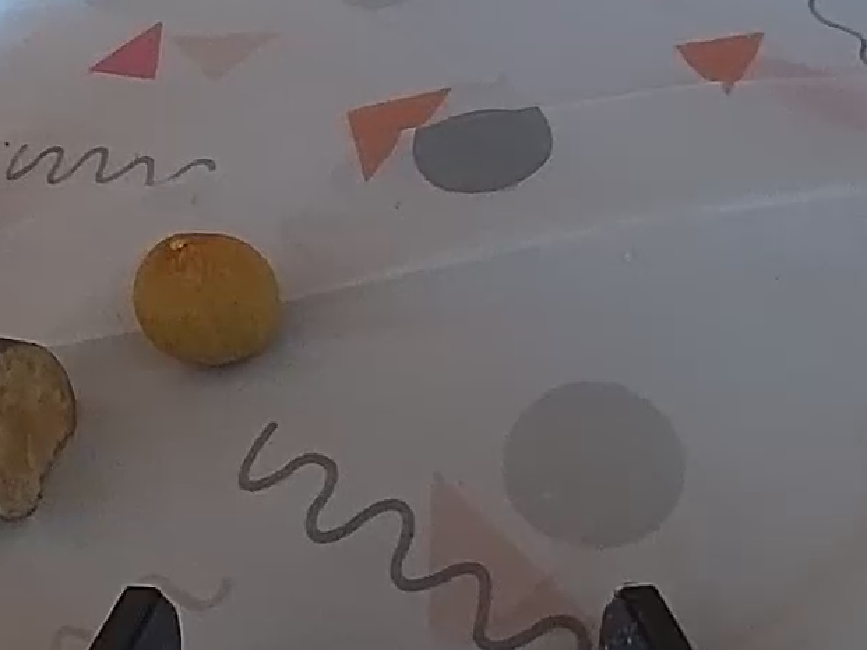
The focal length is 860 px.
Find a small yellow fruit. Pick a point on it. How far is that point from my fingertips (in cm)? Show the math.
Where the fingertips would meet: at (391, 610), depth ≈ 12.9 cm
Small yellow fruit: at (208, 301), depth ≈ 15.0 cm
Ahead = object depth - fingertip depth = 15.0 - 12.9 = 2.1 cm
Right of the fingertips ≈ -3.2 cm
Down from the fingertips ≈ -4.9 cm
Total distance = √(ahead² + right² + down²) = √(2.1² + (-3.2)² + (-4.9)²) = 6.2 cm
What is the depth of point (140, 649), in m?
0.100
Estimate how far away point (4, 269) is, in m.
0.191
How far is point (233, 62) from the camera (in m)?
0.219
